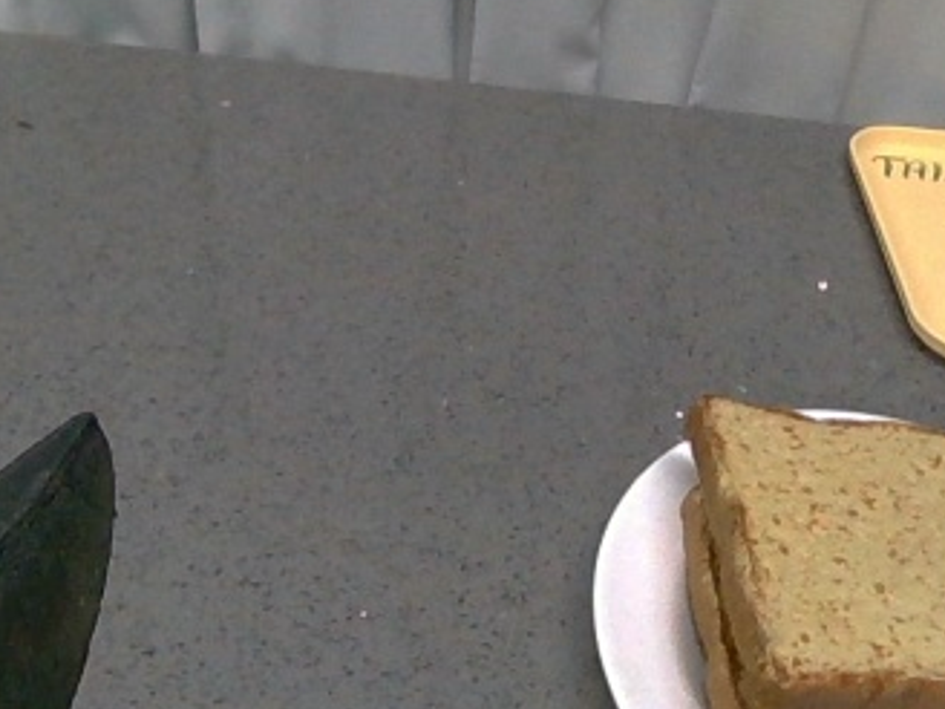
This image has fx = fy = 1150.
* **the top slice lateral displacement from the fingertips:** right by 4 in
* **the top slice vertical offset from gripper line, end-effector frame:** down by 7 in
